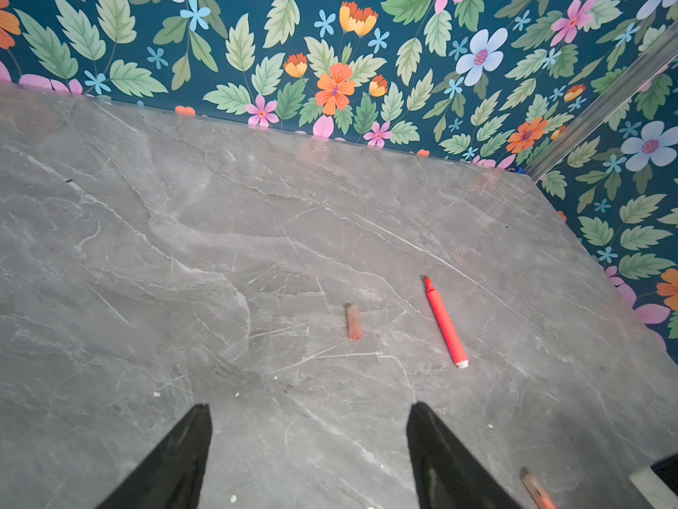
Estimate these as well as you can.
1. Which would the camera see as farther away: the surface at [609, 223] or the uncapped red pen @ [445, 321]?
the surface at [609, 223]
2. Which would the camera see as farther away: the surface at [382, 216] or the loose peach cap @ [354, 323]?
the surface at [382, 216]
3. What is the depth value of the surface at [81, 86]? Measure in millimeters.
406 millimeters
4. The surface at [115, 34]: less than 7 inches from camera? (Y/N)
N
